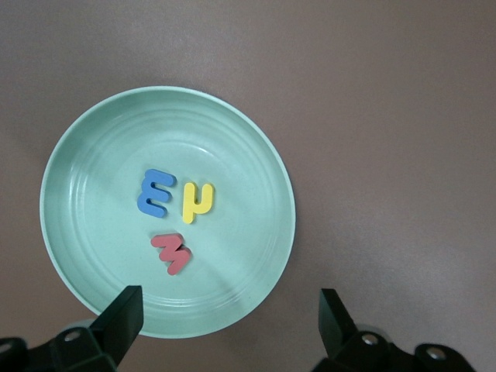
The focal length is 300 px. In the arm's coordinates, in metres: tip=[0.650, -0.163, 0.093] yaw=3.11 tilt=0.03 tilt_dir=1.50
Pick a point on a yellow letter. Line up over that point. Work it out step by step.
Yellow letter: at (191, 208)
Spot straight below the gripper: (238, 249)
Gap right in the image: about -0.037 m
Gap up in the image: about 0.037 m
Image right, in the arm's axes = (cos(yaw), sin(yaw)) = (cos(3.11), sin(3.11)) = (-1.000, 0.032)
Image up, in the arm's axes = (-sin(yaw), cos(yaw)) = (-0.032, -1.000)
Move = gap right * image right + gap up * image up = -0.037 * (-1.000, 0.032) + 0.037 * (-0.032, -1.000) = (0.036, -0.038) m
Goal = tip + move = (0.650, -0.163) + (0.036, -0.038) = (0.686, -0.201) m
Distance to move = sqrt(0.036^2 + (-0.038)^2) = 0.052 m
Lined up before the move (within 0.02 m)? 0.052 >= 0.02, so no
